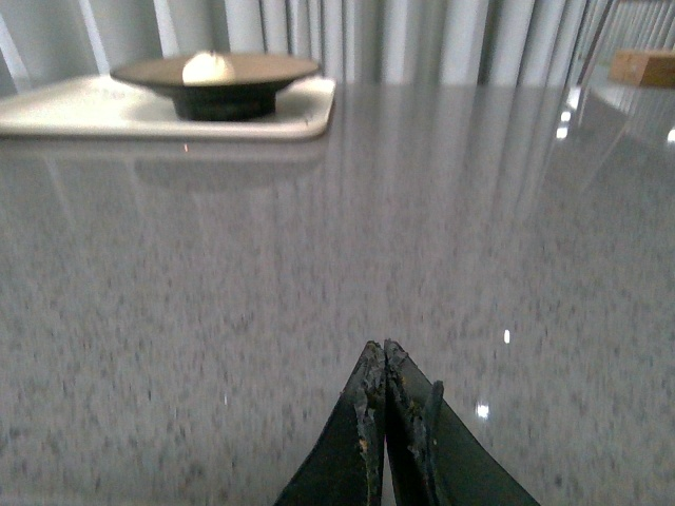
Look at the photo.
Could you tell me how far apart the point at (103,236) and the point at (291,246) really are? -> approximately 110 millimetres
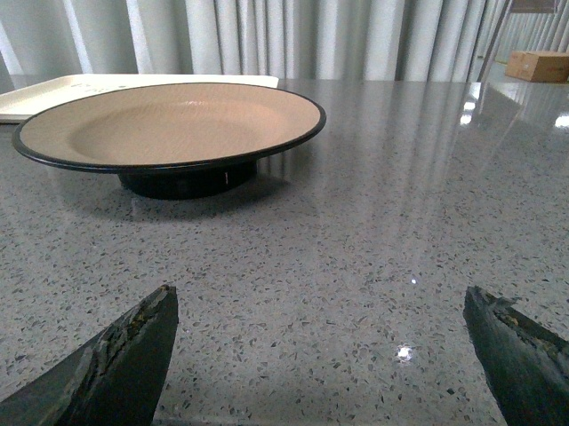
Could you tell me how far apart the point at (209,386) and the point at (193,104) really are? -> approximately 293 millimetres
